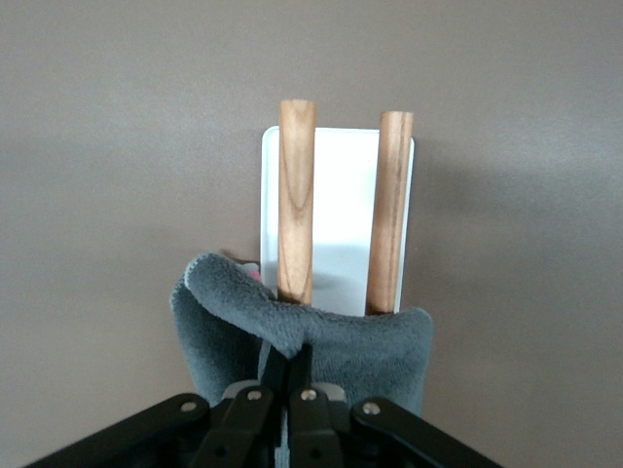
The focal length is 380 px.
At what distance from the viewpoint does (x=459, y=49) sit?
258 millimetres

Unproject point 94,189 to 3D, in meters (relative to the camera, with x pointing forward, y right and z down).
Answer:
(0.286, -0.168, -0.037)

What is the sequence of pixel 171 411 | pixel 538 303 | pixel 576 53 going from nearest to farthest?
pixel 171 411 < pixel 576 53 < pixel 538 303

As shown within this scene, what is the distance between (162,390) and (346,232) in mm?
206

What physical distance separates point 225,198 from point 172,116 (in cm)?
7.0

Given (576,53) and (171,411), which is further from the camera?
(576,53)

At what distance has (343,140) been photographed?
263 mm

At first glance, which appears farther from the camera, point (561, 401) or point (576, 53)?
point (561, 401)

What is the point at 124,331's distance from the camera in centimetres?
30.8

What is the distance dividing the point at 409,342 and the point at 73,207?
268 mm

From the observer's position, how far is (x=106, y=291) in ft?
0.99

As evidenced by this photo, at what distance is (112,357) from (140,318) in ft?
0.15

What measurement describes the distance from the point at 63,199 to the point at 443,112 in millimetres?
292

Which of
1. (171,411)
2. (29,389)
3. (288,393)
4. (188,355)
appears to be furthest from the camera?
(29,389)

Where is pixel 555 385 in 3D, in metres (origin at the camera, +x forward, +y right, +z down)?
(0.302, 0.194, 0.119)

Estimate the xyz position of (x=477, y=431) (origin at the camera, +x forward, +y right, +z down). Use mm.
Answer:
(312, 136, 161)

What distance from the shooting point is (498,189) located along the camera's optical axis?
0.900 feet

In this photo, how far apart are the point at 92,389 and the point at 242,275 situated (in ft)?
0.81

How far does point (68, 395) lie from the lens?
0.32 meters

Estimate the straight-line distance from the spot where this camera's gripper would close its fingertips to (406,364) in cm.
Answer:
5.2

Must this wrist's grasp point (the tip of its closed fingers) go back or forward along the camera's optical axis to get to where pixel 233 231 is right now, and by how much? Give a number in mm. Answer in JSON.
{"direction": "forward", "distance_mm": 124}

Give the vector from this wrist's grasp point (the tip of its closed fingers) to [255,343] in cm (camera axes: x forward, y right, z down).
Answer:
(1.9, -1.8, -1.1)

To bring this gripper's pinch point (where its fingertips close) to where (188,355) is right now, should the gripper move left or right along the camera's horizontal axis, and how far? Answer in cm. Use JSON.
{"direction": "left", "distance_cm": 5.0}

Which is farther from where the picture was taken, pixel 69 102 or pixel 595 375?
pixel 595 375

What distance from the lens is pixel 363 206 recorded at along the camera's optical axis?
0.27m

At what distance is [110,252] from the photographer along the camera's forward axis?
295 mm

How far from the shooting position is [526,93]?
0.26 meters
